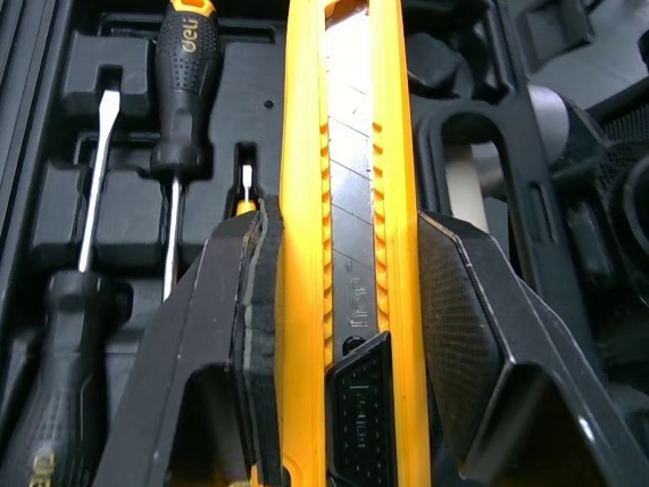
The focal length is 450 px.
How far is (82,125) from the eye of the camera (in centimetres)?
16.6

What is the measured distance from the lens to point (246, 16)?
0.20m

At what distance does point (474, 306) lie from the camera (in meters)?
0.07

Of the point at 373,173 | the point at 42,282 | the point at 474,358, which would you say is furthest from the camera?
the point at 42,282

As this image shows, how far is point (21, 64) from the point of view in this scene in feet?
0.53

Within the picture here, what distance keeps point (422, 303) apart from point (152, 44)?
15.6 cm

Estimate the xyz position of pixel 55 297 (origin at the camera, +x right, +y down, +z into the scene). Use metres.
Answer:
(-0.080, 0.016, 0.132)

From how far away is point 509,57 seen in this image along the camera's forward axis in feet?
0.61

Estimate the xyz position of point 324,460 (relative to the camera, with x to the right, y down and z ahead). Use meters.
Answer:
(0.000, 0.038, 0.078)

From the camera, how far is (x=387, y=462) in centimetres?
8.1

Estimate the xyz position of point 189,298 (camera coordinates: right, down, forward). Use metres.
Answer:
(-0.020, 0.008, 0.066)

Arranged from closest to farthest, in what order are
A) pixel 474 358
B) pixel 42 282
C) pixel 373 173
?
1. pixel 474 358
2. pixel 373 173
3. pixel 42 282

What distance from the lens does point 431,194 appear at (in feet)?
0.52

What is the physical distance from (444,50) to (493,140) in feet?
0.15

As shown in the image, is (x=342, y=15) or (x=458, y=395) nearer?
(x=458, y=395)

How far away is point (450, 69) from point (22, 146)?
16.3 cm

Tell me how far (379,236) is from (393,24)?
2.01 inches

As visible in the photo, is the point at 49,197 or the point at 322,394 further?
the point at 49,197

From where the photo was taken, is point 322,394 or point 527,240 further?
point 527,240

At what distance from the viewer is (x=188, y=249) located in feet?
0.48

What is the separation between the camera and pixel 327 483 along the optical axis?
78 mm

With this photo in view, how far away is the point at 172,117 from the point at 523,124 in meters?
0.13

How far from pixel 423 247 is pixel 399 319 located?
0.048ft
